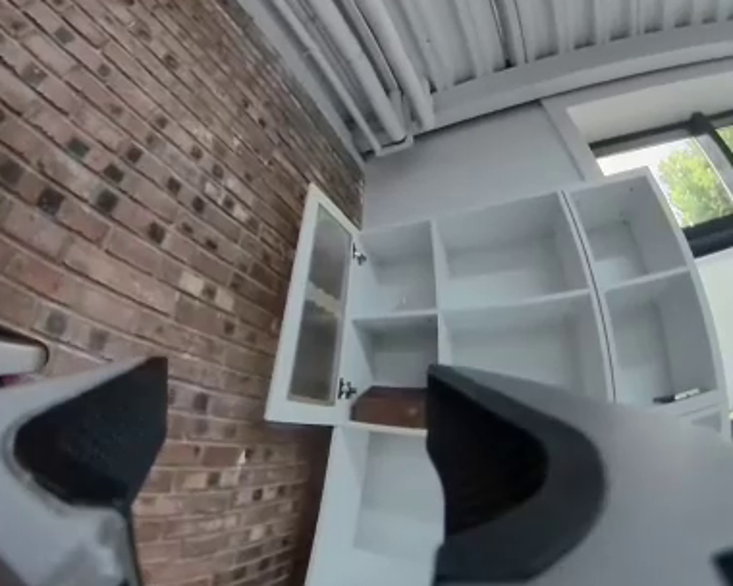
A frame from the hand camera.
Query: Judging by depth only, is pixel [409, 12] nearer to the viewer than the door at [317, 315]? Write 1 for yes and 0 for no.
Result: 0
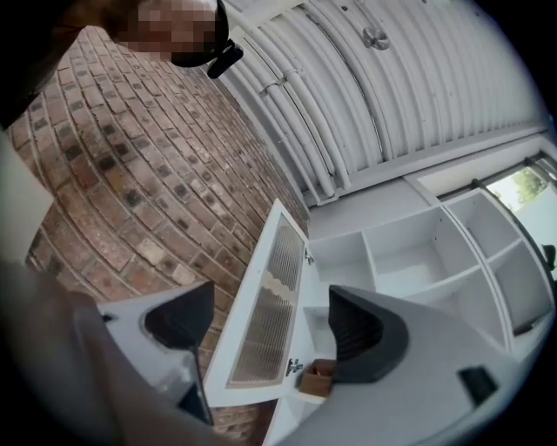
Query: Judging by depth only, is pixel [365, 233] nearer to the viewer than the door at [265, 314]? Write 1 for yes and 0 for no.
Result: 0
